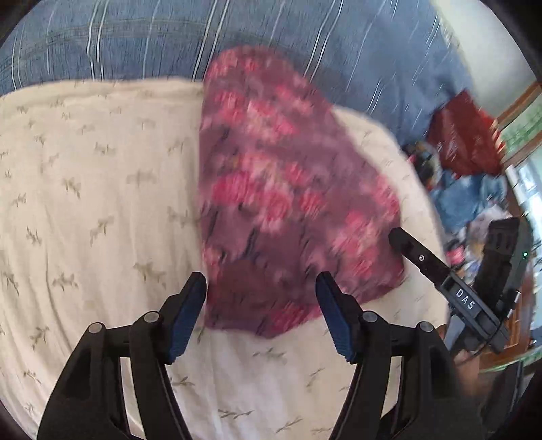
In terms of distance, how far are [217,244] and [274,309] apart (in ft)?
0.157

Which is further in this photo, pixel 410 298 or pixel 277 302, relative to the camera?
pixel 410 298

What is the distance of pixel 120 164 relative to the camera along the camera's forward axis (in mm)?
128

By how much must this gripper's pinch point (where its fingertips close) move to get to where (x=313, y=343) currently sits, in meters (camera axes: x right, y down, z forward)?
(0.040, 0.057, 0.007)

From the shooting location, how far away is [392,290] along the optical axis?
0.194 metres

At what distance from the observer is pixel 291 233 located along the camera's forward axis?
118mm

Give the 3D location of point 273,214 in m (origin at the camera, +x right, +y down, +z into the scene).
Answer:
(0.006, -0.005, 0.116)

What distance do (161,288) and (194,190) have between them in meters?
0.073

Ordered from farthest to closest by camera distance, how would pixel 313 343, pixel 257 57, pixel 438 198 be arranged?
pixel 438 198
pixel 257 57
pixel 313 343

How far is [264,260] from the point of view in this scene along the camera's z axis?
10.9 cm

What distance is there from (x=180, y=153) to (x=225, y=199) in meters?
0.075

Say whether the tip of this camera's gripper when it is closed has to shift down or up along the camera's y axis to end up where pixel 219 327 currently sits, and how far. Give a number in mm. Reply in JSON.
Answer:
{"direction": "down", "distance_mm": 27}

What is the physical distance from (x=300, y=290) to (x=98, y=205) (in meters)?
0.145

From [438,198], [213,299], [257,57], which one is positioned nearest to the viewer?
[213,299]

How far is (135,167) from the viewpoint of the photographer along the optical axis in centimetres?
13.3

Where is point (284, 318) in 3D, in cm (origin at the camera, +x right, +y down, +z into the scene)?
(1.3, 5.6, 11.3)

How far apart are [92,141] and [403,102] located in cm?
54.3

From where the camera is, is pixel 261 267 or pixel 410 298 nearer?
pixel 261 267

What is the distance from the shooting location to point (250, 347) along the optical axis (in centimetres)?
12.0

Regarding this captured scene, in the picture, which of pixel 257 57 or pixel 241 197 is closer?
pixel 241 197

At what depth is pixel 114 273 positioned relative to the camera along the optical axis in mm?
103

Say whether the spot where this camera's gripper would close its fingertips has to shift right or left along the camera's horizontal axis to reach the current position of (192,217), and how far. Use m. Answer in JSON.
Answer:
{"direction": "left", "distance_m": 0.047}

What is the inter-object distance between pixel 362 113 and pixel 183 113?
332 millimetres

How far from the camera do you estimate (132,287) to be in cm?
10.5

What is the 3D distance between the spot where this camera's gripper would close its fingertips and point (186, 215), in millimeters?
66

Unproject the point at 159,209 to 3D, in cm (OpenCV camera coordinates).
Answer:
(-7.0, -1.0, 13.0)

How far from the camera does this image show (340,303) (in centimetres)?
8.2
